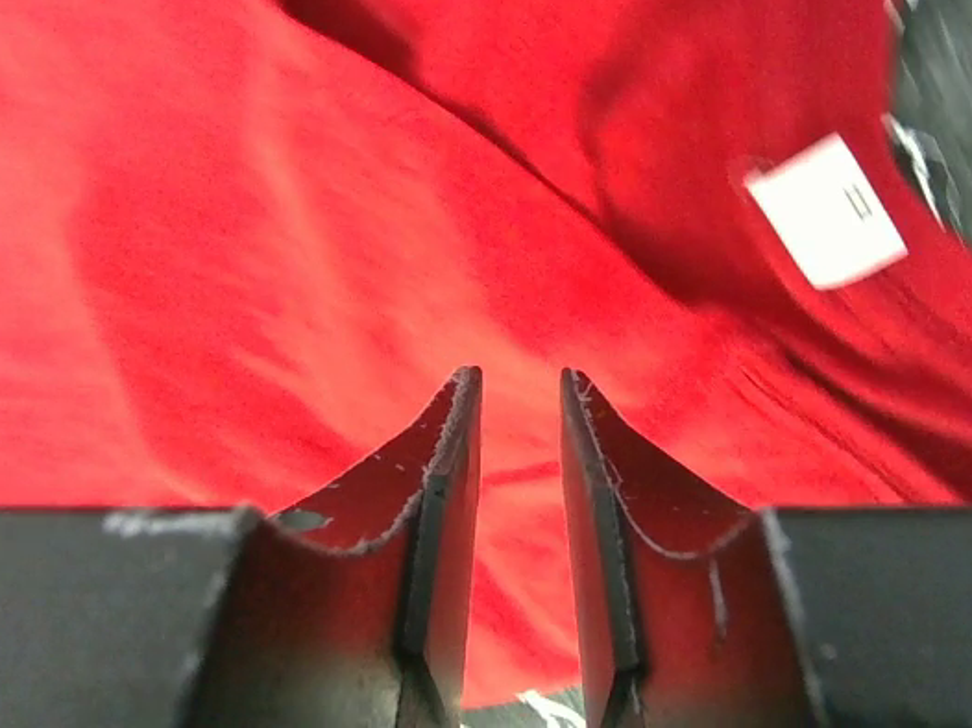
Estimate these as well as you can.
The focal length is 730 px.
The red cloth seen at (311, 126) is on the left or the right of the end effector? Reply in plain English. The answer is left.
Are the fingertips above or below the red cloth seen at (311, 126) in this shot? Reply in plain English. In the shot, the fingertips are below the red cloth seen at (311, 126).
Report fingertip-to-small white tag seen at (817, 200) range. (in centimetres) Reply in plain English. Distance is 7.5cm.
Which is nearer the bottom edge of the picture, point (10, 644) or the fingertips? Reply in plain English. Point (10, 644) is nearer the bottom of the picture than the fingertips.
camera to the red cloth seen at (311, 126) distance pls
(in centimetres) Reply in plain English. Estimated at 19.0cm.
